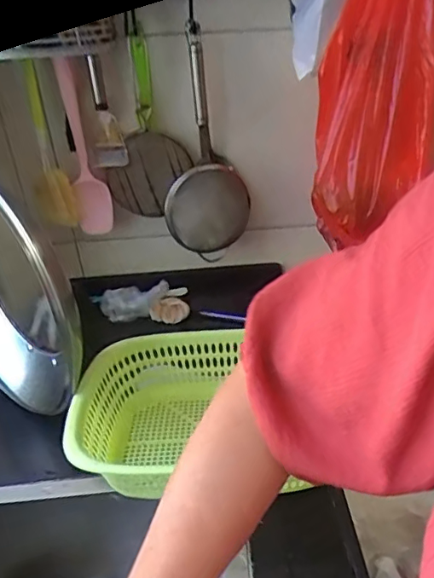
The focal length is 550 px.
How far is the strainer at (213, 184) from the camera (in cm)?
82.6
